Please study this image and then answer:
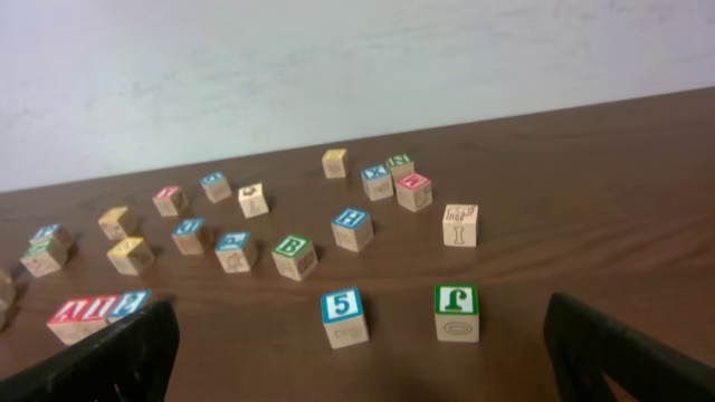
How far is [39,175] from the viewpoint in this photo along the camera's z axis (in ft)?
2.289

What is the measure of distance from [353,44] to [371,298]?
0.391 meters

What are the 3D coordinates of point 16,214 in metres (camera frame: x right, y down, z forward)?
(-0.578, 0.027, 0.615)

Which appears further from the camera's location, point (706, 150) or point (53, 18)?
point (53, 18)

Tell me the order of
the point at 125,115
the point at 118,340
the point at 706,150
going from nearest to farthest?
the point at 118,340
the point at 706,150
the point at 125,115

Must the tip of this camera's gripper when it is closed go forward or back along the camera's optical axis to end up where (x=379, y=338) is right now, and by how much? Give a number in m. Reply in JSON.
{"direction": "forward", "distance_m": 0.187}

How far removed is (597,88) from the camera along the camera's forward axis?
1.830ft

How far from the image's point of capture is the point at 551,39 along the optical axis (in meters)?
0.525

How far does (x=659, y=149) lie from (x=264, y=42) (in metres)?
0.545

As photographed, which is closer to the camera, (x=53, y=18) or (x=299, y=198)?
(x=299, y=198)

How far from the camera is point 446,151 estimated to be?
0.525m

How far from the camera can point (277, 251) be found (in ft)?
1.143

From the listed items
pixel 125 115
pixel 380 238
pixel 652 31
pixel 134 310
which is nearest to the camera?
pixel 134 310

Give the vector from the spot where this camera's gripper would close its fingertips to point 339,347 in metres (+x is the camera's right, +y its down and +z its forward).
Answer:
(-0.011, 0.080, 0.186)

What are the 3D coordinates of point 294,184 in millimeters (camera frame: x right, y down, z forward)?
(-86, -21, 522)

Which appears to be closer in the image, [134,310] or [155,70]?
[134,310]

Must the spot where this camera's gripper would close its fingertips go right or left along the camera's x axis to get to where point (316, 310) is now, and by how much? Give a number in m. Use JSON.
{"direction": "left", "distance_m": 0.032}

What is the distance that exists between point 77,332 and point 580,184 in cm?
52.3

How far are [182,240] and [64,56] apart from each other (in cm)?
41.8

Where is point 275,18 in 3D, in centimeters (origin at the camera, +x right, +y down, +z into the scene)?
(-11.5, -26.5, 52.8)

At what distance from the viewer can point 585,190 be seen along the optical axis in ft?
1.273

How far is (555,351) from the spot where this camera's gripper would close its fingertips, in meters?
0.051

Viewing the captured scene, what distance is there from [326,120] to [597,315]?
1.838ft

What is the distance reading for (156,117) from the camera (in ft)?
2.033

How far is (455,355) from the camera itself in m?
0.258

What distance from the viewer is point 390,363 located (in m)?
0.263

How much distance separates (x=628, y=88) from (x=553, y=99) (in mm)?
111
